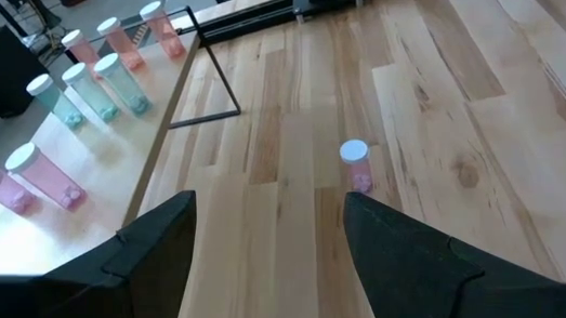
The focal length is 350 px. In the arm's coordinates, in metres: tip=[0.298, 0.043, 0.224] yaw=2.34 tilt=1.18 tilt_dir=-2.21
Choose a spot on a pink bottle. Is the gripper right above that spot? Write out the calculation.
Pink bottle: pixel (27, 162)
Spot straight below the gripper: below the image
Gap right in the image ≈ -0.209 m
Gap up in the image ≈ 0.123 m
Image right, in the arm's axes = (cos(yaw), sin(yaw)) = (cos(2.34), sin(2.34)) = (-0.696, 0.718)
Image up, in the arm's axes = (-sin(yaw), cos(yaw)) = (-0.718, -0.696)
Move = gap right × image right + gap up × image up = -0.209 × (-0.696, 0.718) + 0.123 × (-0.718, -0.696) = (0.057, -0.236) m
New position = tip + move = (0.298, 0.043) + (0.057, -0.236) = (0.355, -0.193) m
Distance to move = √(0.057² + (-0.236)²) = 0.243 m
Lined up (within 0.02 m)? 0.243 ≥ 0.02, so no
